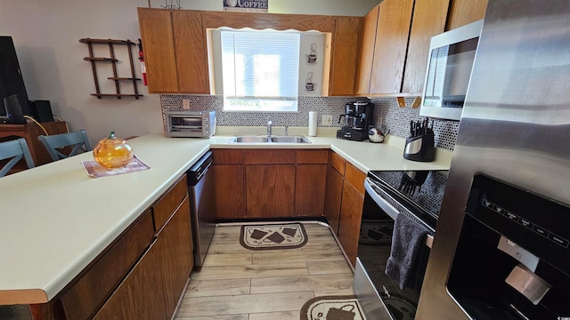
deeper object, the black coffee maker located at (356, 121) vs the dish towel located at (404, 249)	black coffee maker
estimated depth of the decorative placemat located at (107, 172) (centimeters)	156.3
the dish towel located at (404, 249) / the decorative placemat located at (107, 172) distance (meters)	1.572
